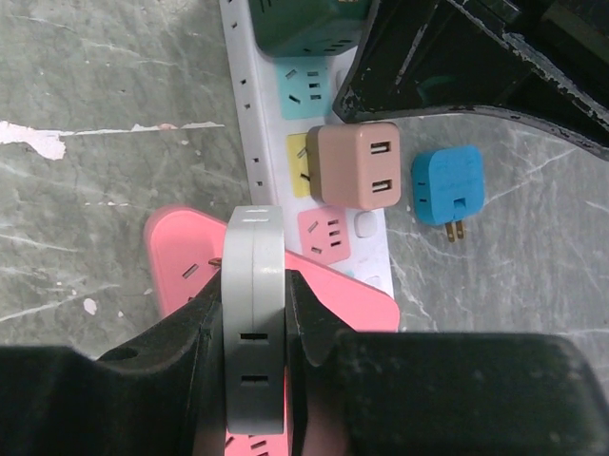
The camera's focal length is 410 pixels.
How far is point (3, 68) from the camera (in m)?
0.18
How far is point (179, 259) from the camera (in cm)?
17.5
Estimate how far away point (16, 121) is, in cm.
18.4
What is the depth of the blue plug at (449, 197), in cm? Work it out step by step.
True size: about 7.2 cm
Edges: (444, 149), (454, 241)
Size in pixels = sqrt((454 - 444)^2 + (241 - 149)^2) = 93 px
Distance = focal length * true size / size in pixels = 410 * 7.2 / 93 = 31.7 cm
